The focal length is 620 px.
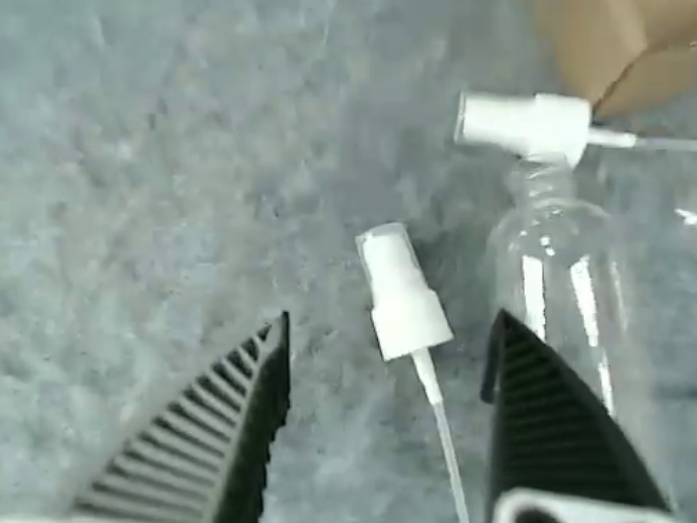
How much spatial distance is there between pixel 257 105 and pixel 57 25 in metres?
0.085

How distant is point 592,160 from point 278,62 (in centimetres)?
11.2

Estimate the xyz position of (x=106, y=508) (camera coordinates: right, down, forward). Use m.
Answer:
(-0.031, 0.031, 0.081)

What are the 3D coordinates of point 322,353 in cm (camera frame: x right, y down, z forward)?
(-0.9, 3.0, 20.4)

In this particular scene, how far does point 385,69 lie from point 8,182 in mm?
141

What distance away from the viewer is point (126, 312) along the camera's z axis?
215mm

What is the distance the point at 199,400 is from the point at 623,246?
0.146 metres

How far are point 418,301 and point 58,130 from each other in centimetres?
14.5

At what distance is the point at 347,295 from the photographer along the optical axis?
205mm

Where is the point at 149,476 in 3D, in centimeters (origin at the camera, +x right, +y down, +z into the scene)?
(-2.7, 2.9, 8.7)

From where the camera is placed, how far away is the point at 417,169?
0.679 feet

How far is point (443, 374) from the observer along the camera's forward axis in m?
0.199

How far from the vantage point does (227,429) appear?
0.097m

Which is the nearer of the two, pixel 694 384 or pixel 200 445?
pixel 200 445

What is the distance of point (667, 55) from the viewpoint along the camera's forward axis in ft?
0.541

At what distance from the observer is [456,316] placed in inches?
7.88

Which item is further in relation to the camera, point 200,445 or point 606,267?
point 606,267

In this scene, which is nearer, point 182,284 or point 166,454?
point 166,454

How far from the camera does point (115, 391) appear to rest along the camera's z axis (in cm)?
21.2

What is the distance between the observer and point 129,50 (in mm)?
226

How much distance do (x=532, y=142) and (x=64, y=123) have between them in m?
0.165
